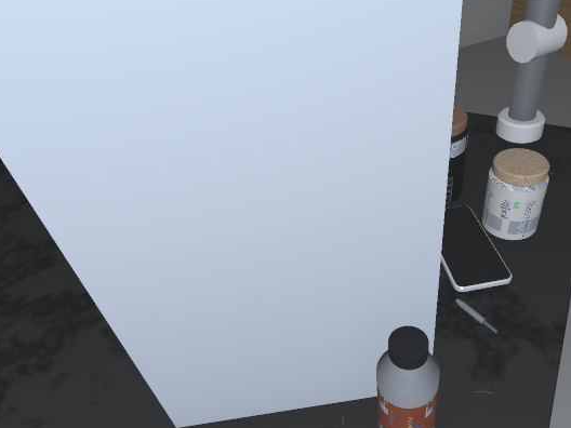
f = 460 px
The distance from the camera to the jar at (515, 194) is 0.510 m.
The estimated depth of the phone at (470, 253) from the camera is 0.542 m.
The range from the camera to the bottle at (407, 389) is 0.331 m.
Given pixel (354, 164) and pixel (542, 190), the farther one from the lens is pixel (542, 190).
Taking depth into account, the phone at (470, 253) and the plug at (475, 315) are 0.095 m apart.
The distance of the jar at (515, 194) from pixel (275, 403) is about 0.351 m.
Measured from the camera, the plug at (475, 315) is 0.473 m away.
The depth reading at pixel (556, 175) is 0.647 m.
